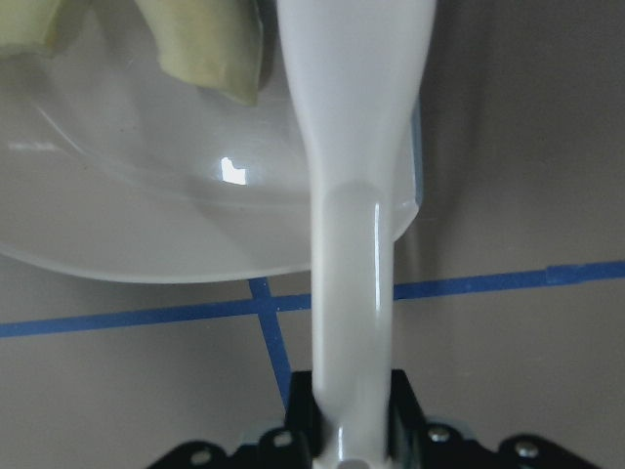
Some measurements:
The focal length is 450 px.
Find the depth of the spot at pixel <102, 231>. Measure in cm. Number only. 20.2
Depth to the spot at pixel <34, 125>, please. Measure in cm. Number only. 19.1
Estimate the distance from the camera to the spot at pixel <44, 107>. Measure in cm. Number only. 18.7
How far off is the spot at pixel <4, 376> from whoever took this picture? Measure in cm. Number only. 27.1
Tell me the distance from the viewpoint to the spot at pixel <434, 405>. Measure in cm. Number only. 26.0
